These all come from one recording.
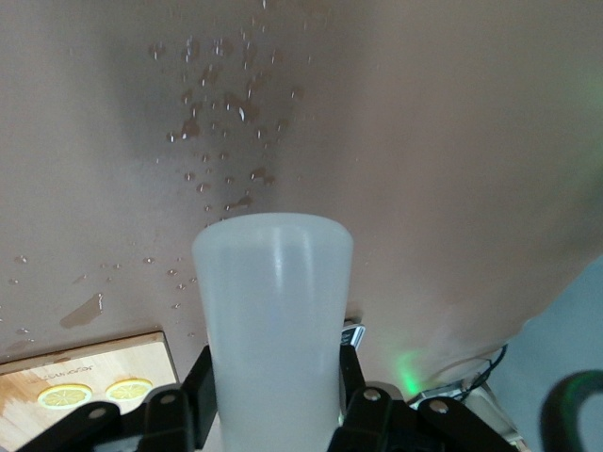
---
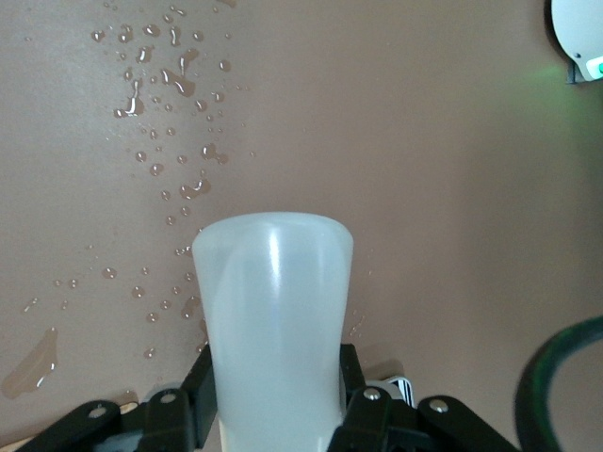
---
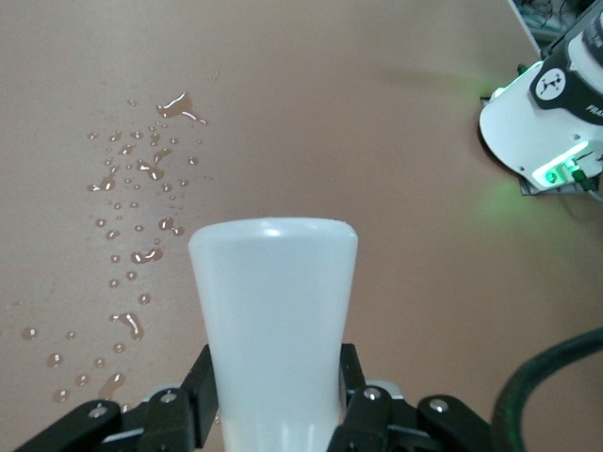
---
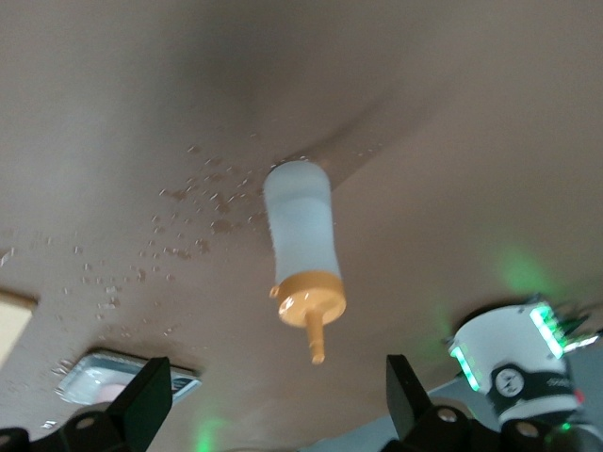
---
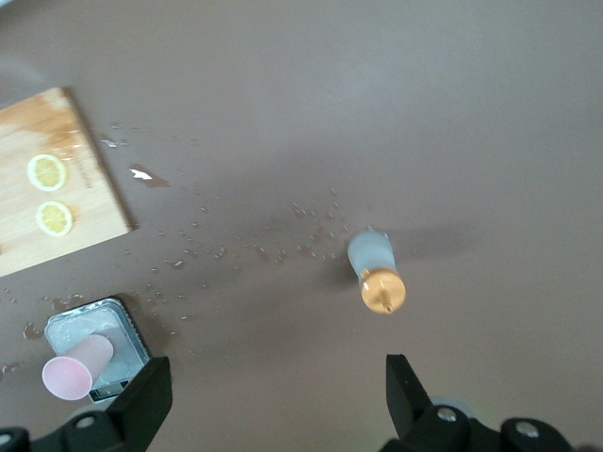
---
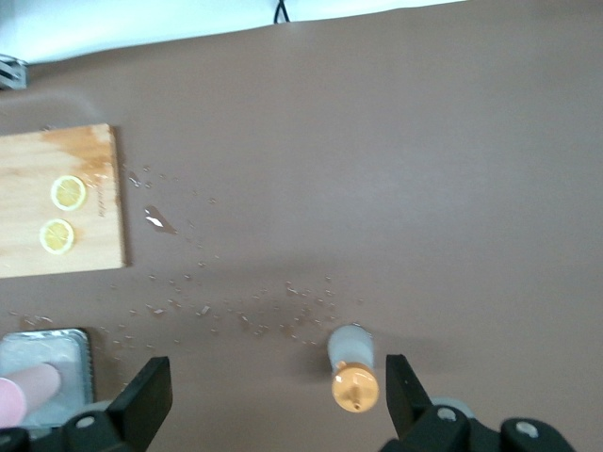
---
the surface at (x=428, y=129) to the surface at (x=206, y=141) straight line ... 35.7 cm.
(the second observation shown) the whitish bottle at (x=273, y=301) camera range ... 13.5 cm.
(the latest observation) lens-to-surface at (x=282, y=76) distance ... 58.8 cm.
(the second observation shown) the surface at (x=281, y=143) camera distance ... 37.5 cm.
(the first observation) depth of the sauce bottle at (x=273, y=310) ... 13.3 cm.
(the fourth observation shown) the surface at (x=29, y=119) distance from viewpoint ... 31.6 cm.
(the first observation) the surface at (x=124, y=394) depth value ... 50.4 cm.
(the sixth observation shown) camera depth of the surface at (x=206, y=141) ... 59.9 cm.
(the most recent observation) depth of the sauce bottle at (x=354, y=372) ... 43.0 cm.
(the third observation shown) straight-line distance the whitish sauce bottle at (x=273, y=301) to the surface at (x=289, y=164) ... 33.4 cm.
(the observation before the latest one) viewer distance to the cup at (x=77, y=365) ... 53.9 cm.
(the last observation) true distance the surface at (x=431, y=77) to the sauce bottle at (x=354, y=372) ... 45.1 cm.
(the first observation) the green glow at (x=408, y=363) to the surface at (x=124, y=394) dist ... 61.0 cm.
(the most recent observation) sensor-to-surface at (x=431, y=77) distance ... 56.8 cm.
